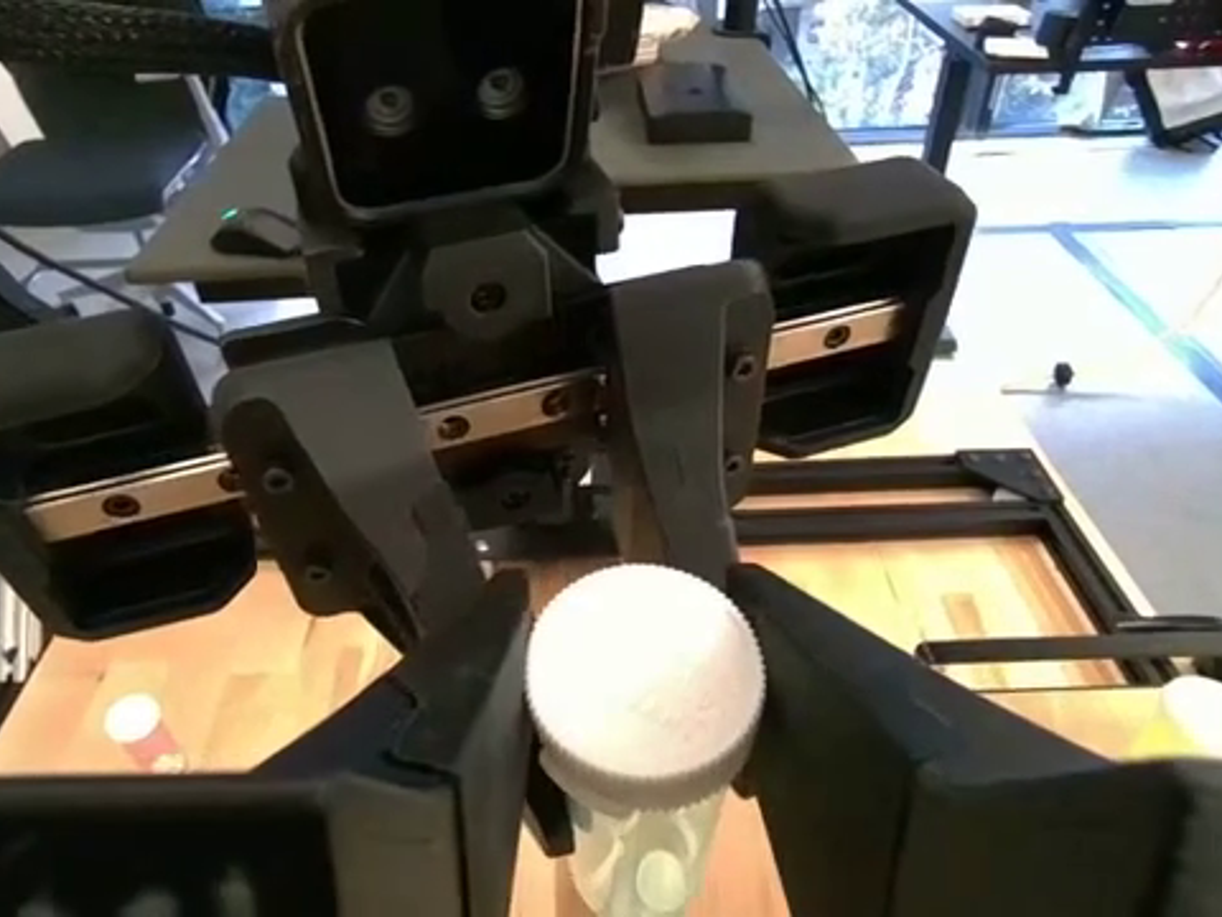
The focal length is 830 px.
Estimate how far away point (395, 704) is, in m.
0.07
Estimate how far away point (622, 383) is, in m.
0.14
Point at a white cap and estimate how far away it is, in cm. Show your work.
Pixel: (640, 658)
Endpoints: (646, 566), (646, 808)
Apparent span = 808 - 566 = 242 px
True span: about 2.7 cm
Distance from the camera = focal length * true span / apparent span = 830 * 2.7 / 242 = 9.3 cm
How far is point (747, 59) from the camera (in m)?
1.09
